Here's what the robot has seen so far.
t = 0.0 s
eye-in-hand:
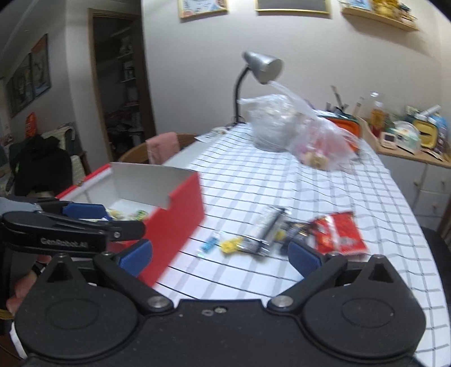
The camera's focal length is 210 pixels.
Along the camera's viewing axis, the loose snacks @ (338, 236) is 32.0 centimetres out.
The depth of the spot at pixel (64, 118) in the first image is 161.1 centimetres.
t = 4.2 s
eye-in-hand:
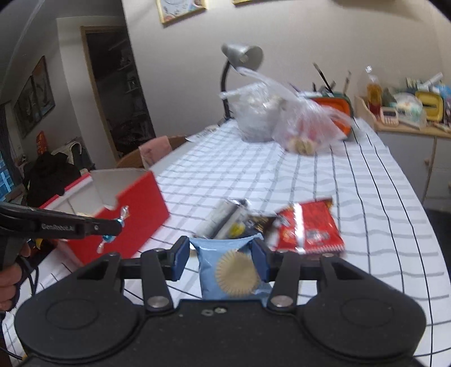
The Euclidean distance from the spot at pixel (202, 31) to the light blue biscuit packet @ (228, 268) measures 120.7 centimetres.
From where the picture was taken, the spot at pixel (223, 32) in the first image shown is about 90.4 centimetres away.
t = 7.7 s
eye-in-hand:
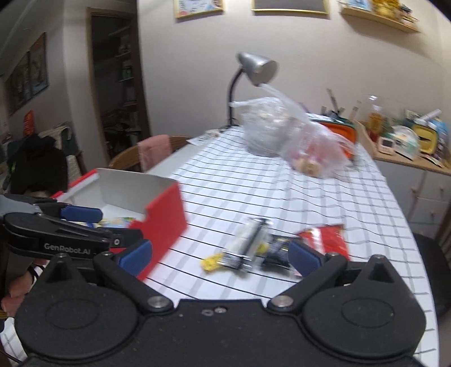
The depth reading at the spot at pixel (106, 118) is 311.9 centimetres.
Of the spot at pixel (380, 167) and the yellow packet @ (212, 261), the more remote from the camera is the spot at pixel (380, 167).
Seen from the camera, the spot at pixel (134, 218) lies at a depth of 44.3 centimetres.
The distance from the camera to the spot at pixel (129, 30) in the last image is 214.0 centimetres.
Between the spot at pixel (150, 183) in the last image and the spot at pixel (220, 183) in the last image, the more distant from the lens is the spot at pixel (220, 183) in the last image.
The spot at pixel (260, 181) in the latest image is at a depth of 57.9 centimetres.
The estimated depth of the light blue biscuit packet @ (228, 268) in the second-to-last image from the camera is 11.7 centimetres.
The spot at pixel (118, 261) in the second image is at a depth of 8.1 centimetres.
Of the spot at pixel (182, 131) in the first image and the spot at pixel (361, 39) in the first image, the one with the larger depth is the spot at pixel (182, 131) in the first image.
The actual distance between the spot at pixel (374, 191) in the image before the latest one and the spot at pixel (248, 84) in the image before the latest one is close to 87.5 centimetres.
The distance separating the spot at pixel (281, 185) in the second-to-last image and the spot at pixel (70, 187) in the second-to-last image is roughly 52.5 centimetres.
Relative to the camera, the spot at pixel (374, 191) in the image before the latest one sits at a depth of 33.5 centimetres.
